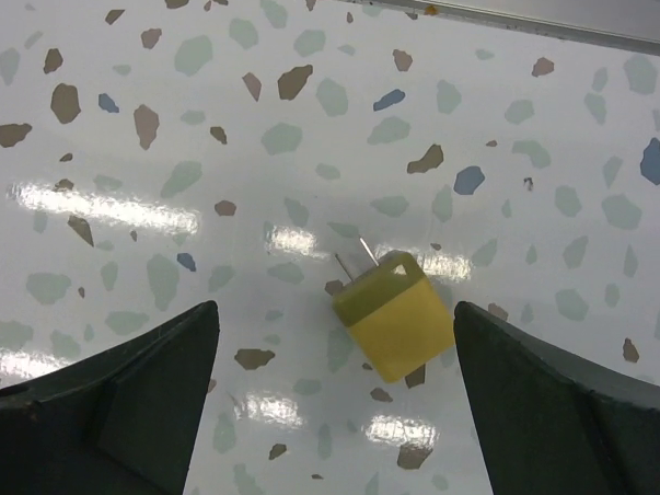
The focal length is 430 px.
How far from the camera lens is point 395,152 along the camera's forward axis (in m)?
0.21

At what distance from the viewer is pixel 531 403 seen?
0.09 metres

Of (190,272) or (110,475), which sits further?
(190,272)

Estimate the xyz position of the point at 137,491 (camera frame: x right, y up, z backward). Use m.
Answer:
(-0.041, -0.052, -0.090)

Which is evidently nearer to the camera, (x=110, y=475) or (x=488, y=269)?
(x=110, y=475)

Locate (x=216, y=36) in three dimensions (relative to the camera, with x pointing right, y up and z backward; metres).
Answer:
(-0.054, 0.101, -0.208)

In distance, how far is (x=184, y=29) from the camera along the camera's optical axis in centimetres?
20.9

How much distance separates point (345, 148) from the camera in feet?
0.68

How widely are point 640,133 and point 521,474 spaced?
18.8 cm

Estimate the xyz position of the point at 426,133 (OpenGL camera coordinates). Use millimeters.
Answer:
(46, 55, -206)

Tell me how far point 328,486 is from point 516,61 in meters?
0.23

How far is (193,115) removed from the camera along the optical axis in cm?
20.9

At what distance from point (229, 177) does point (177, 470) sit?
13.4cm

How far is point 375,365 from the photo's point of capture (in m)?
0.18

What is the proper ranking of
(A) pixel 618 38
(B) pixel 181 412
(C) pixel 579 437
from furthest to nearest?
(A) pixel 618 38
(B) pixel 181 412
(C) pixel 579 437

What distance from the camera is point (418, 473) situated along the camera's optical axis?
20.9 cm

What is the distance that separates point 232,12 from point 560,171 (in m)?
0.17

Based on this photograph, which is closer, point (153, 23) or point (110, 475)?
point (110, 475)

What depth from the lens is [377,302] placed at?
0.18 meters

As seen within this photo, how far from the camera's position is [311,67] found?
207 mm

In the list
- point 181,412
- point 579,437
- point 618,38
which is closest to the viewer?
point 579,437

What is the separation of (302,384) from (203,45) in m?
0.17

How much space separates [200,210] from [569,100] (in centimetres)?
18.5
